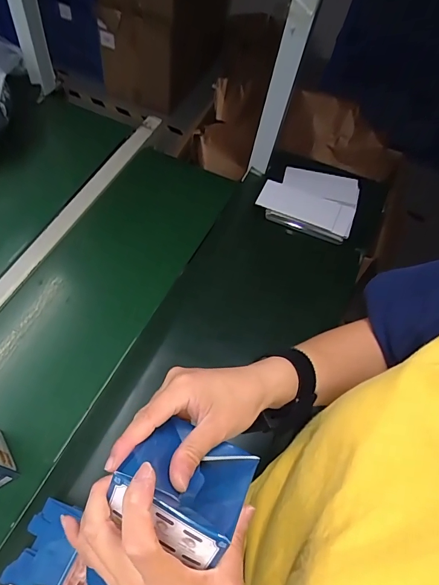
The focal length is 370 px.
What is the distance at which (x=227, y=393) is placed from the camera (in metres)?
0.269

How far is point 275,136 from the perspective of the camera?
105.6 centimetres

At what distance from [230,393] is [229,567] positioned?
0.114 meters

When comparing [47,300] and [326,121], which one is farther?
[326,121]

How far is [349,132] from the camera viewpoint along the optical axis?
109.2cm

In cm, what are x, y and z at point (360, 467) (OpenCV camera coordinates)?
(8.4, 10.9, 22.3)

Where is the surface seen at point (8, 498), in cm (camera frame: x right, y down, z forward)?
(-30.6, 30.1, 44.8)

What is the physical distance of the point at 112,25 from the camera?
163.5 centimetres

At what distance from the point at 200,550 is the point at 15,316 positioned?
1.783ft

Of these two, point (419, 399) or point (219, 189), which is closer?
point (419, 399)

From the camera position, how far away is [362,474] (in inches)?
8.64

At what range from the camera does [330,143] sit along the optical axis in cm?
114.1

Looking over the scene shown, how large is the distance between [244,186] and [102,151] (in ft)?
1.121

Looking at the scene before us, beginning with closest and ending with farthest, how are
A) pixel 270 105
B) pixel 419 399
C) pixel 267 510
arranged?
pixel 419 399, pixel 267 510, pixel 270 105

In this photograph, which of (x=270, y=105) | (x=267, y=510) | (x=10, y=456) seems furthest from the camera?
(x=270, y=105)

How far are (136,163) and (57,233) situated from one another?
0.702 feet

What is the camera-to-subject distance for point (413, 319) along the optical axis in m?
0.331

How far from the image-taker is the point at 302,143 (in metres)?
1.122

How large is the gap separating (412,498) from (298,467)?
9.7 centimetres

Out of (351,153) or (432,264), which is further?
(351,153)

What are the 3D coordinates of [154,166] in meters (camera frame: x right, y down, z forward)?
(-0.142, -0.246, 0.800)

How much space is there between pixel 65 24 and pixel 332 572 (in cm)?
213.5

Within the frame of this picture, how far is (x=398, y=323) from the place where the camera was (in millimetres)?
341
